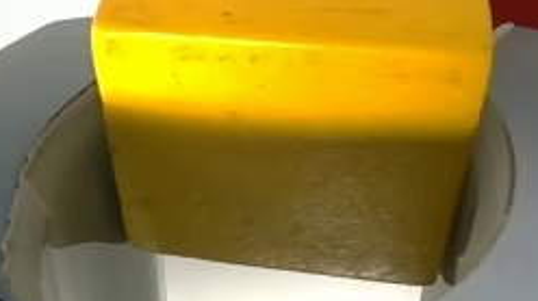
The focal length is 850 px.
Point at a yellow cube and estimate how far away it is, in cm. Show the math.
Location: (291, 31)
Opposite edges: (95, 55), (489, 69)
Size in pixels = √((489 − 95)² + (69 − 55)²) = 394 px
Real size ≈ 4.0 cm
Distance = focal length × real size / size in pixels = 850 × 4.0 / 394 = 8.6 cm
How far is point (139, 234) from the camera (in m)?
0.108
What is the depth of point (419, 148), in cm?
8.9
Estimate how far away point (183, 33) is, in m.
0.087
